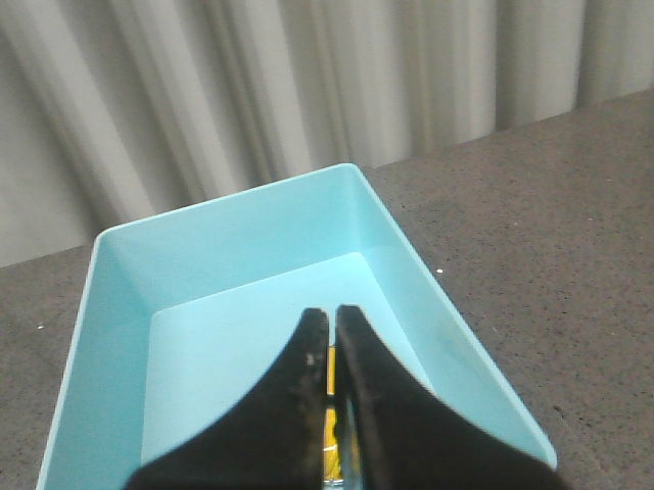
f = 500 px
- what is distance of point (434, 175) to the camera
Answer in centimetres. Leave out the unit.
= 63.7
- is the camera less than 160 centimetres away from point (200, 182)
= yes
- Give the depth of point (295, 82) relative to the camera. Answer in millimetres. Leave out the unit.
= 585
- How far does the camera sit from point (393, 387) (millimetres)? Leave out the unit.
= 77
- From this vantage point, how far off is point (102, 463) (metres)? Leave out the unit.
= 0.322
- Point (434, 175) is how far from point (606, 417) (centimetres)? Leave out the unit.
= 35.6
